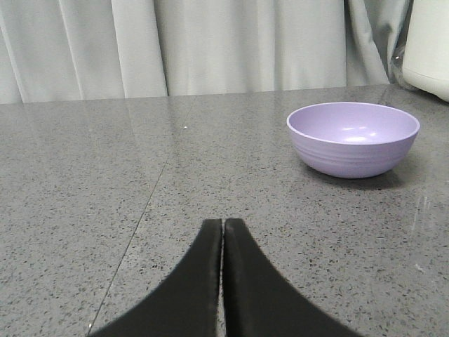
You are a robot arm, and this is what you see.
Operator: How far ahead of the fingertips is the bowl, measured along the gripper's pointing direction? I need it in centimetres. A rough figure will do. Return JSON.
Robot: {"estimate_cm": 23}
Operator: Figure out whether the bowl lies left or right of the hand. Return JSON.
Robot: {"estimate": "right"}
